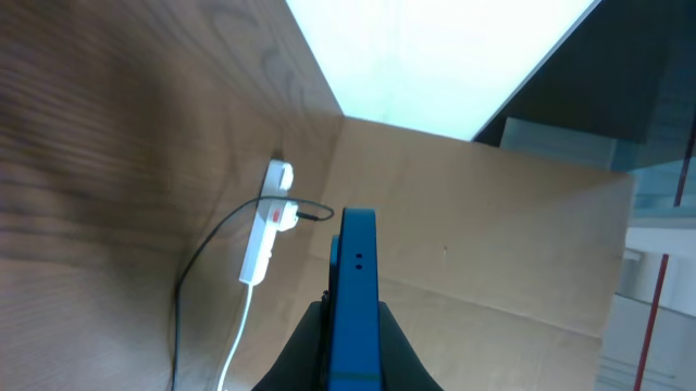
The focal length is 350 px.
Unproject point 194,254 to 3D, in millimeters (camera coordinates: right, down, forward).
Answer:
(-190, 71, 427)

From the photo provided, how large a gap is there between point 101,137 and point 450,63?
475mm

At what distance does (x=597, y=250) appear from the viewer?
0.859 meters

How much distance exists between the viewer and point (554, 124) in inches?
36.33

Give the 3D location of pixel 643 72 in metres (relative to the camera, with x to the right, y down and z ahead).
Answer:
(0.524, -0.222, 0.627)

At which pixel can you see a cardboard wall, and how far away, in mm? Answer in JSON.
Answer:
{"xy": [489, 229], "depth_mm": 911}

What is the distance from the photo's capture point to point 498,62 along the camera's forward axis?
50.9 cm

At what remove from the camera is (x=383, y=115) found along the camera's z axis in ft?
3.038

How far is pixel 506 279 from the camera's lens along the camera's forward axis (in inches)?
35.15

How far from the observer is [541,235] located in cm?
88.7

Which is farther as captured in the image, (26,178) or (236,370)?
(236,370)

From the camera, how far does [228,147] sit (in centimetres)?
44.3

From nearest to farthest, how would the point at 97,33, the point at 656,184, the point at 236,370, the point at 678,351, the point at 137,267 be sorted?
the point at 97,33 < the point at 137,267 < the point at 236,370 < the point at 678,351 < the point at 656,184

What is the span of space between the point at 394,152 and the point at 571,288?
22.03 inches

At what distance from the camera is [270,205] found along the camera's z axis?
0.567 metres

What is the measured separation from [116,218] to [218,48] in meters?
0.199

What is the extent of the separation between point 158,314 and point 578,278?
908 mm

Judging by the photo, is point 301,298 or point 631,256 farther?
point 631,256
